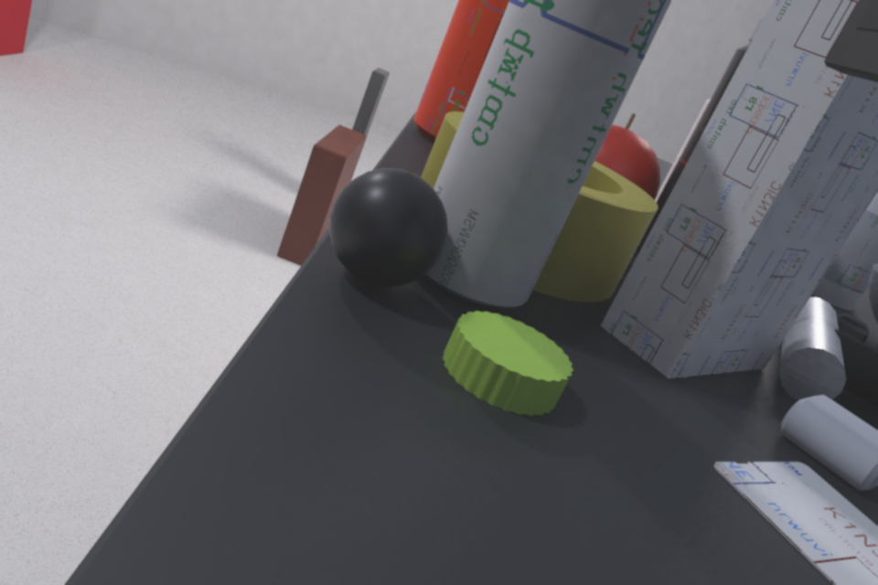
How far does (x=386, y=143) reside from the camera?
3.532 m

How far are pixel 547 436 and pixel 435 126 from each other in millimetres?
342

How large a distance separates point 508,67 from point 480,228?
5.8cm

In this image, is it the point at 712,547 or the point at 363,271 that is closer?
the point at 712,547

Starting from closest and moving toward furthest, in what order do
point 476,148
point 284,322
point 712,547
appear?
point 712,547
point 284,322
point 476,148

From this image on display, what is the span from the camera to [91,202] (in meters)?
1.845

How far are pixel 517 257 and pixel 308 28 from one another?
11.401 feet

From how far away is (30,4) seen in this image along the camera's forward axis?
259.0 cm

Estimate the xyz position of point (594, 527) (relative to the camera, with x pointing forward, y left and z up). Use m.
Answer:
(0.200, -0.040, -0.061)

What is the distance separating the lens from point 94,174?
78.67 inches

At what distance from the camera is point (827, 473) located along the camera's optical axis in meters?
0.289

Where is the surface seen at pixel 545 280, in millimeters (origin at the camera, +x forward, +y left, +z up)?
(344, -48, 6)

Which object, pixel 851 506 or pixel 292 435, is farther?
pixel 851 506

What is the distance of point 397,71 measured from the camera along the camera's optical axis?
3.738 meters

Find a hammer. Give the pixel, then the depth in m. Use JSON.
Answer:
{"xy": [823, 359], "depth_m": 0.342}

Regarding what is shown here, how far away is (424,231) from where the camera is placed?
26.2cm

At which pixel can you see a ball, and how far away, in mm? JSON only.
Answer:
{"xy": [388, 227], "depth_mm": 258}

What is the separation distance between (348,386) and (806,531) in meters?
0.150

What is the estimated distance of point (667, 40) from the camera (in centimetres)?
416.6
